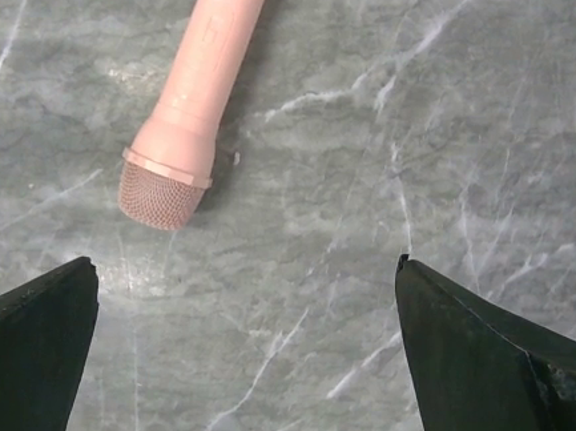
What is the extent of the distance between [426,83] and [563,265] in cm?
13.2

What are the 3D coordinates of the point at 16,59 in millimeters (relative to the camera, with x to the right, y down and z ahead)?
(-164, -94, 305)

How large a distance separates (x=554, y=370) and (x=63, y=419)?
10.7 cm

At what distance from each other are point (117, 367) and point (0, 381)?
0.824ft

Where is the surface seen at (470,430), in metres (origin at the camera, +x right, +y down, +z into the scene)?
(0.033, 0.039, 0.098)

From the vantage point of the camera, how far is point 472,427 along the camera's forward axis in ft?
0.316

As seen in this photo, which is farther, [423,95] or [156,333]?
[156,333]

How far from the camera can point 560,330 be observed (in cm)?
31.5

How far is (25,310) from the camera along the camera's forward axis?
104 millimetres

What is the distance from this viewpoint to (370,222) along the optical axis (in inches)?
12.22

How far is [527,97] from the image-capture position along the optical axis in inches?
11.70

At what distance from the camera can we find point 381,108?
0.301 m

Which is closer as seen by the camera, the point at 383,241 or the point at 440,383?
the point at 440,383

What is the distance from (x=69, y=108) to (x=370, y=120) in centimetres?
17.9

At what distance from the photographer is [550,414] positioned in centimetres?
7.0

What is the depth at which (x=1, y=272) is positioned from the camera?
1.063 ft

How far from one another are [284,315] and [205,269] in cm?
5.5

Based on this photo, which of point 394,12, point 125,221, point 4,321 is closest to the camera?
point 4,321

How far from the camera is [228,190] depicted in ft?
1.020

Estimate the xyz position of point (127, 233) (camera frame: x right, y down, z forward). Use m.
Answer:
(-0.099, 0.011, 0.317)

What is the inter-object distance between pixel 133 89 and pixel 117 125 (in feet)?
0.077

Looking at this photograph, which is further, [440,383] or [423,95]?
[423,95]

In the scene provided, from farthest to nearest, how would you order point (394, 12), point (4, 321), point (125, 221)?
1. point (125, 221)
2. point (394, 12)
3. point (4, 321)
